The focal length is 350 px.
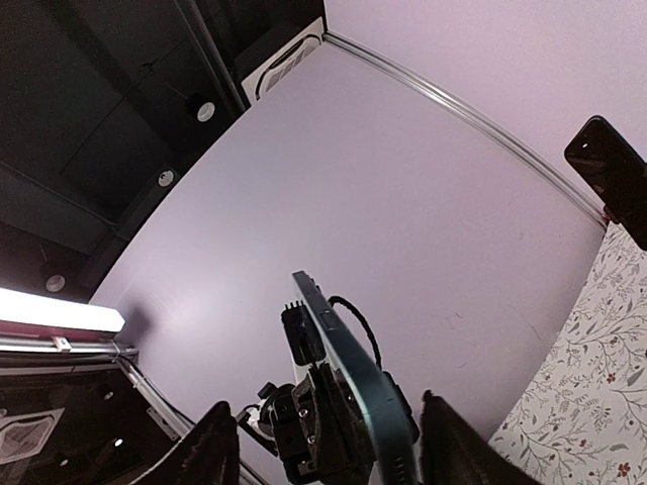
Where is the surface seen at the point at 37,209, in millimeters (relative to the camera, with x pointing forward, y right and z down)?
(2004, -2205, -238)

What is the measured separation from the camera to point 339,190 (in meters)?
0.792

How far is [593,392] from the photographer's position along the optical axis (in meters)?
0.366

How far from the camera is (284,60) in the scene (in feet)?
8.110

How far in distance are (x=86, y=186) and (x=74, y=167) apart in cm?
23.1

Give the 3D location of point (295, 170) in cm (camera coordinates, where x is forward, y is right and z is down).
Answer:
(81.5, -6.9, -16.9)

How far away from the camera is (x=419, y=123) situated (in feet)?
2.701

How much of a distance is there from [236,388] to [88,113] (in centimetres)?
243.8

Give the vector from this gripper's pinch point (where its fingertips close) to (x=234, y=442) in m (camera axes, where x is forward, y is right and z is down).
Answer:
(0.015, -0.034, 0.021)

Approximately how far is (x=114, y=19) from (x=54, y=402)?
143.61 inches

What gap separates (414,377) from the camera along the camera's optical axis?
26.33 inches

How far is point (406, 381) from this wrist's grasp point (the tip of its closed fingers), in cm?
64.6

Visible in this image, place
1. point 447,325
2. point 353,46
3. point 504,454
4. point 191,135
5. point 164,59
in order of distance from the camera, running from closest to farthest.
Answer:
1. point 504,454
2. point 447,325
3. point 353,46
4. point 164,59
5. point 191,135

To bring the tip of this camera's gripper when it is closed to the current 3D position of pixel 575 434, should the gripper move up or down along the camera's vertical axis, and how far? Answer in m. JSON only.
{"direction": "down", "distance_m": 0.221}

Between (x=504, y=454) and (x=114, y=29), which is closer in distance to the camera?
(x=504, y=454)

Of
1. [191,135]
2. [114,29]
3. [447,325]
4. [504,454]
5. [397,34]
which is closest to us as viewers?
[504,454]

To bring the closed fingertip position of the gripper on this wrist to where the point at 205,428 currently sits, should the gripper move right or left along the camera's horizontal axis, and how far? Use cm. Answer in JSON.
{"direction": "left", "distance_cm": 3.9}

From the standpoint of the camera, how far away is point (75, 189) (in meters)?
2.284

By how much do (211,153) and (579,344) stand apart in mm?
941

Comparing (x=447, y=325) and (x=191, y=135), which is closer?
(x=447, y=325)

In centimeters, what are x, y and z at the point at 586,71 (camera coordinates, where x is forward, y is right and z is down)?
(46.4, 49.6, -32.0)

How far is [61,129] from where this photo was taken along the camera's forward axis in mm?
1900

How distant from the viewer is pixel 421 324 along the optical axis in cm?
69.7

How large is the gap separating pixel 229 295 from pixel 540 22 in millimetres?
858

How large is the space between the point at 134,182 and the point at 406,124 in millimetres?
2807

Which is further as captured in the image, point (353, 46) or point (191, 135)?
point (191, 135)

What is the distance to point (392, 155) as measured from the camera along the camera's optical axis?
0.805m
